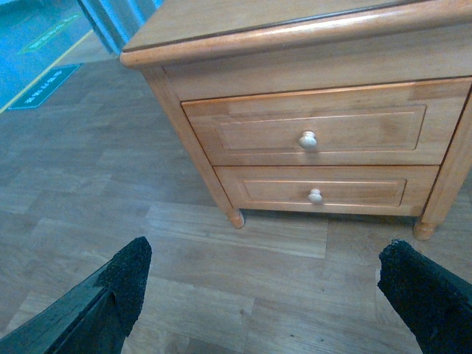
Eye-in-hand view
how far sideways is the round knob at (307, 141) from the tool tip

94 mm right

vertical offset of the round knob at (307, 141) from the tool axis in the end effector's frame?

95 mm down

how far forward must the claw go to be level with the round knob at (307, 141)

323 mm

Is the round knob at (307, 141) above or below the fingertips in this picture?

above

